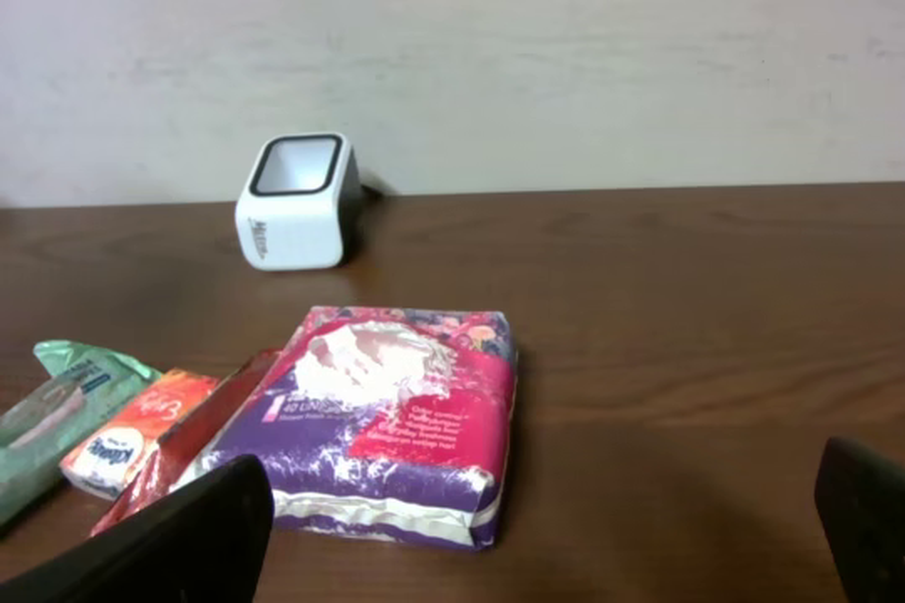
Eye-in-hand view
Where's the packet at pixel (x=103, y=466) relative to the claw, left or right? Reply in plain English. I'm going with left.
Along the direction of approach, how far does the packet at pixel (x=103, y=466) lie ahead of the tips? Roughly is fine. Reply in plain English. Close to 13 cm.
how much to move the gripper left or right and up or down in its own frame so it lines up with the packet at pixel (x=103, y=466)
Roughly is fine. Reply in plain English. Move the gripper 21 cm left and 11 cm down.
